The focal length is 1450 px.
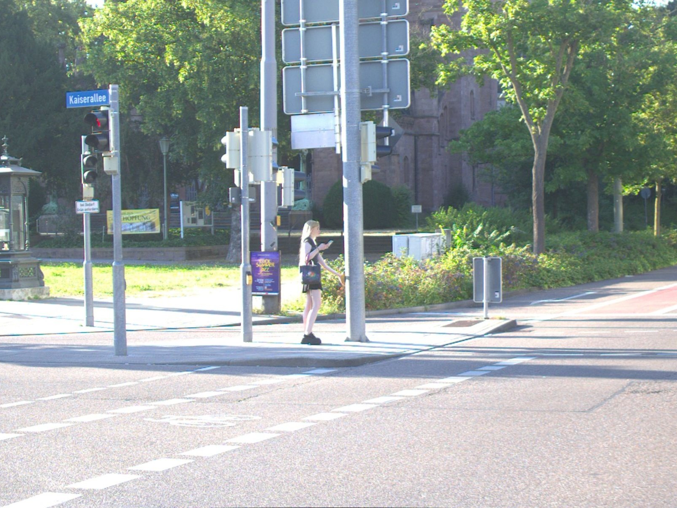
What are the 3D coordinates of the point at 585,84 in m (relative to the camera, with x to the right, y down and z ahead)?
(8.84, -6.03, 52.00)

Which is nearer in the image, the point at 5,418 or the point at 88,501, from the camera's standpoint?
the point at 88,501

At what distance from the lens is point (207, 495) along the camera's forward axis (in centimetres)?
857

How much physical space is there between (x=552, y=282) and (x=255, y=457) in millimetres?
29218

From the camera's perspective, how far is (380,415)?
483 inches

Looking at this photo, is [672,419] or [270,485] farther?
[672,419]

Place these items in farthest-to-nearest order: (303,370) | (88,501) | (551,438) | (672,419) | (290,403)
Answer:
1. (303,370)
2. (290,403)
3. (672,419)
4. (551,438)
5. (88,501)

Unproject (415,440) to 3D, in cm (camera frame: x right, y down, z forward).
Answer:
(57, 137, 1068)

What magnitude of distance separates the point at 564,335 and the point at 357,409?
388 inches

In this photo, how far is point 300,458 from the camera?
9950mm

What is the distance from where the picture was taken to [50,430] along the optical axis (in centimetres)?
1139

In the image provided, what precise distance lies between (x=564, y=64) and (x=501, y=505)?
124 ft

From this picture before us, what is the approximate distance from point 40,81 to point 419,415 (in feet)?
181

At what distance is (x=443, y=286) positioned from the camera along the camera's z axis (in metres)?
31.9

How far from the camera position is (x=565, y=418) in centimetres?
1195

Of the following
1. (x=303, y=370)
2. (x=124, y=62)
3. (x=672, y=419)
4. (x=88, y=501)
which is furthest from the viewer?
(x=124, y=62)

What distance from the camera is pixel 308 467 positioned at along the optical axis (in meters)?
9.52

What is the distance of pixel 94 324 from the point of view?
27016mm

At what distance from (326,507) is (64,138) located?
58.4m

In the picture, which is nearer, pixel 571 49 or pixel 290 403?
pixel 290 403

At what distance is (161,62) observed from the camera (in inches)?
2080

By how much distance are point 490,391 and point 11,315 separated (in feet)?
53.7

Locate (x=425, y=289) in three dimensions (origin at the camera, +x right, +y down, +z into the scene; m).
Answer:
(1.97, 0.80, 32.79)
